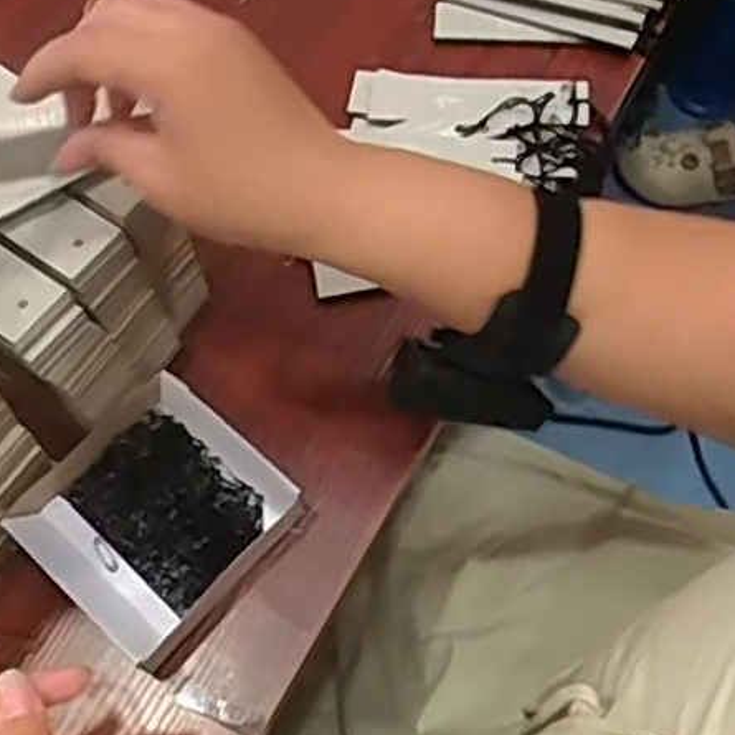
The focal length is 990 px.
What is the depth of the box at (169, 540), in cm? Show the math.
Edge pixels: (240, 434), (71, 604)
Physical size ~ 11.3 cm
Size in the image = sqrt((240 - 71)**2 + (604 - 434)**2) = 240 px
Distance = focal length * physical size / size in the image = 990 * 11.3 / 240 = 46.6 cm
